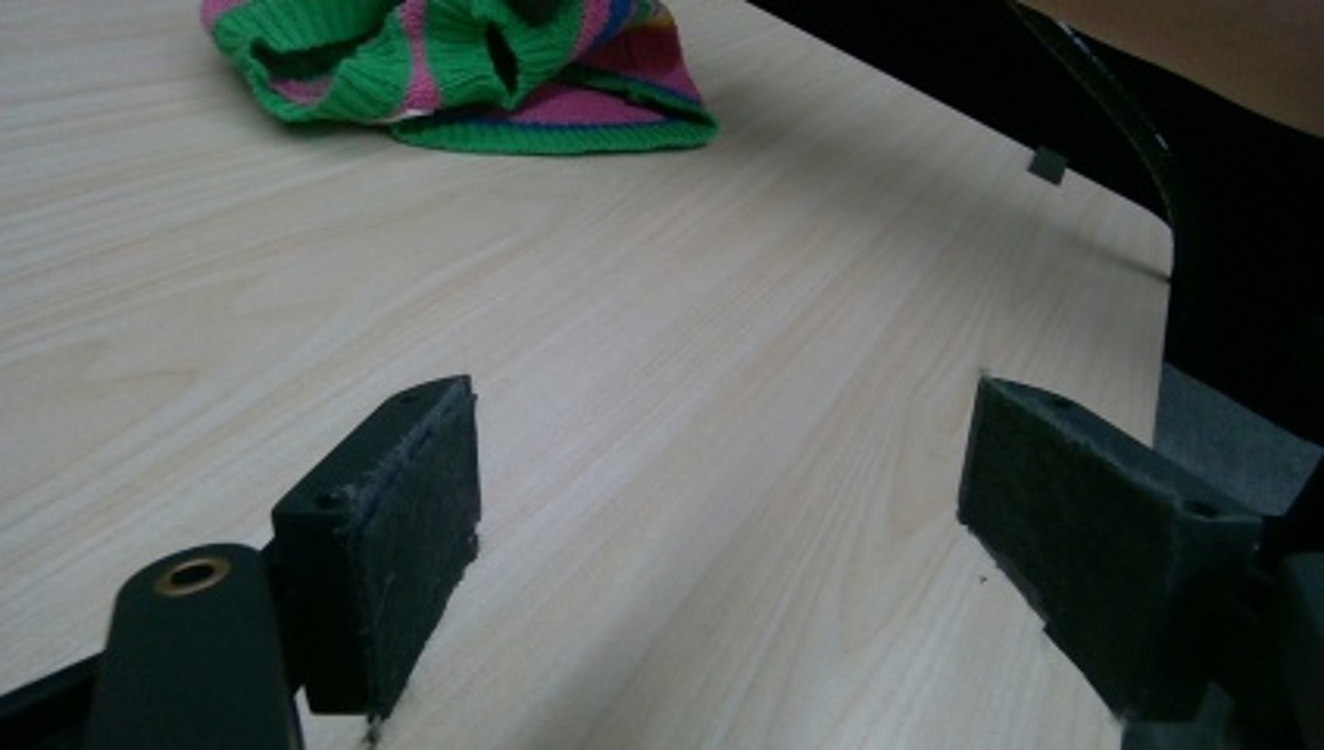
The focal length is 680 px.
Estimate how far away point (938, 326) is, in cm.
27.2
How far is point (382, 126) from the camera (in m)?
0.26
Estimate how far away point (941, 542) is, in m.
0.20
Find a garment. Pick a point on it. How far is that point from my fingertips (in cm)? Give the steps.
Where the fingertips would meet: at (719, 420), depth ≈ 11.4 cm
Garment: at (473, 70), depth ≈ 25.7 cm
Ahead = object depth − fingertip depth = 25.7 − 11.4 = 14.3 cm
Right of the fingertips ≈ -8.2 cm
Down from the fingertips ≈ -12.3 cm
Total distance = √(ahead² + right² + down²) = √(14.3² + (-8.2)² + (-12.3)²) = 20.6 cm
